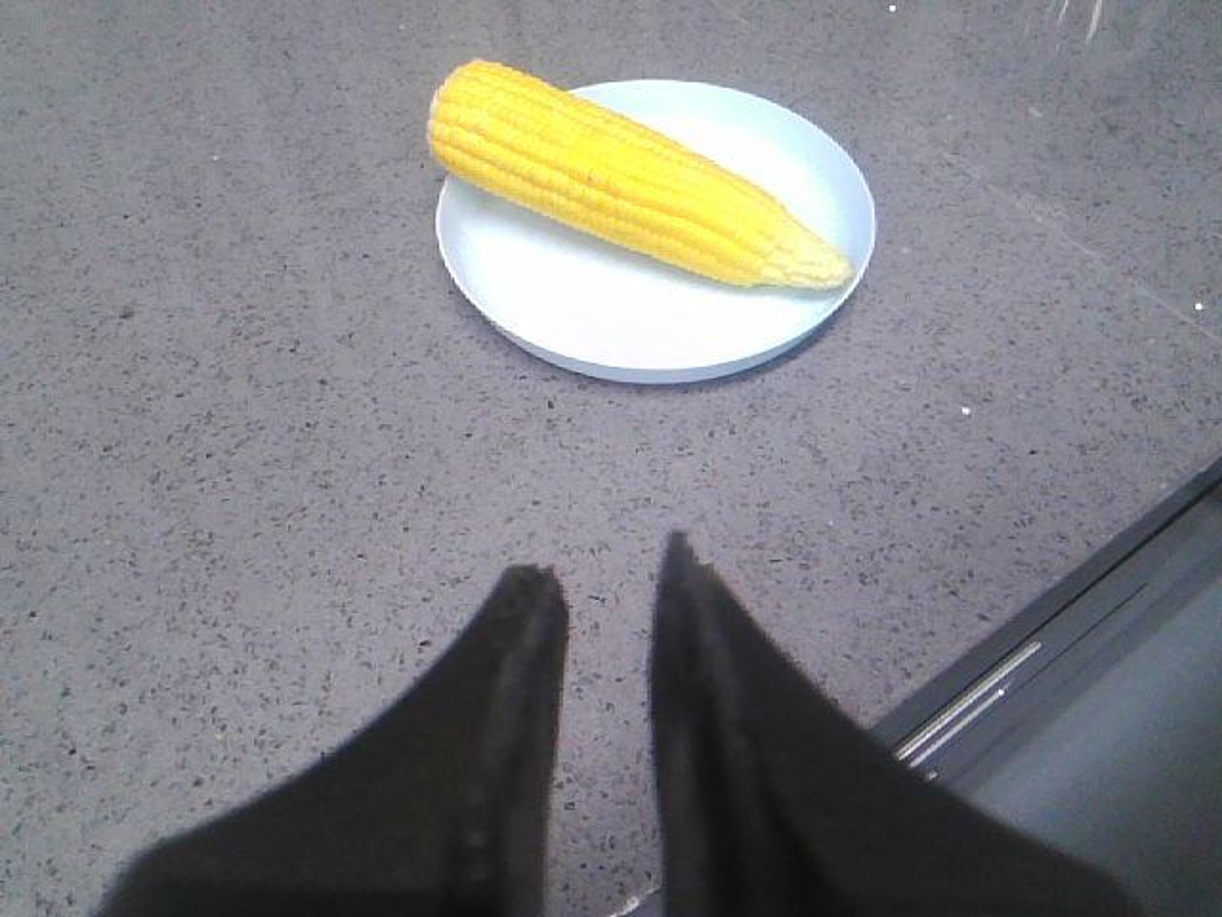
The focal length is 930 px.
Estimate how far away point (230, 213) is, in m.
0.43
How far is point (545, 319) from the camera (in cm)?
37.3
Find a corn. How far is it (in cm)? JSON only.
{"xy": [537, 144], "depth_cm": 36.8}
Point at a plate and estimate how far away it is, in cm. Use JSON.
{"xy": [587, 304], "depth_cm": 38.0}
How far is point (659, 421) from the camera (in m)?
0.35
